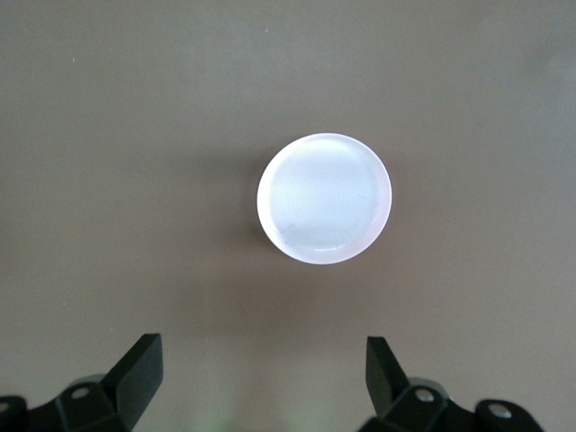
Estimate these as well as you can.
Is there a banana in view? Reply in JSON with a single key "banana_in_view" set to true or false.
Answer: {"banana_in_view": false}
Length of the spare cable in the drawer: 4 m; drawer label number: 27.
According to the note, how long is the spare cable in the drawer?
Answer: The spare cable in the drawer is 4 m long.
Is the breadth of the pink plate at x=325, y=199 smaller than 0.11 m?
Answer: nope
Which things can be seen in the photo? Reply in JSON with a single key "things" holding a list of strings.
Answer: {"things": ["round white dish", "two black gripper fingers", "plain greyish-brown surface"]}
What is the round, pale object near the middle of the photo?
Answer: It looks like a shallow white plate or dish.
